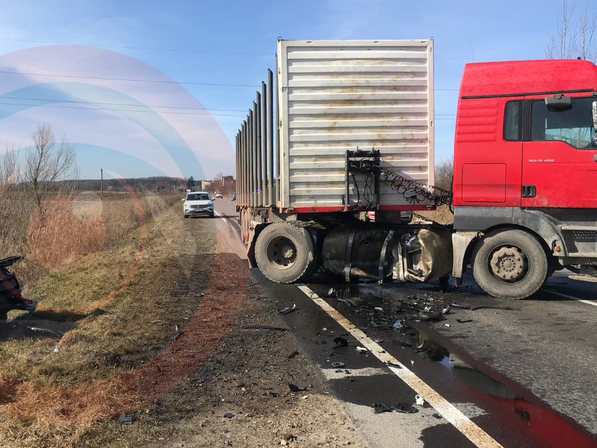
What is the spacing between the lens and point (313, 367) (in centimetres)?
456

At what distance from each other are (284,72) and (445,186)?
11.6 feet

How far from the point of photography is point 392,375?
439cm

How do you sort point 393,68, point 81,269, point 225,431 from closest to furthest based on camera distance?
point 225,431 → point 393,68 → point 81,269

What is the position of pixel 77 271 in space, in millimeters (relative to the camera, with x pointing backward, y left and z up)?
(-10614, 5060, -1096)

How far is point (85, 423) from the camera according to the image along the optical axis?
124 inches

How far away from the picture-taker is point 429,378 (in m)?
4.32

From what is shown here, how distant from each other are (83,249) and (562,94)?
12.7 metres

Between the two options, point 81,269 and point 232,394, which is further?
point 81,269

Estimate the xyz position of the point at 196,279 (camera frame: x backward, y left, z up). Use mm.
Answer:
(-9298, 2024, -1085)

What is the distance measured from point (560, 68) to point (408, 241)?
3331 mm

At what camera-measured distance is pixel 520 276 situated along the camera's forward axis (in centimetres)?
750

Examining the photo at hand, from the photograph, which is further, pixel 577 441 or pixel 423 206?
pixel 423 206

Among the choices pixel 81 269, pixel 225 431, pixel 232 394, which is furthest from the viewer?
pixel 81 269

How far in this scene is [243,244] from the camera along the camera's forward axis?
49.8ft

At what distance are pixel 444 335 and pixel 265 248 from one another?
13.4 ft

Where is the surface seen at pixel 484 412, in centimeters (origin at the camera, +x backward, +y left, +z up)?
(-363, -136, -138)

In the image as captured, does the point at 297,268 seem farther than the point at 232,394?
Yes

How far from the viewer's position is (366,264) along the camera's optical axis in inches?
339

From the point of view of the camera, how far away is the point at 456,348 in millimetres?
5296

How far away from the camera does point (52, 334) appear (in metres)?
5.40

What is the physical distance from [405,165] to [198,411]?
19.3ft

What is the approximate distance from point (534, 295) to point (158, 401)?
20.8 feet
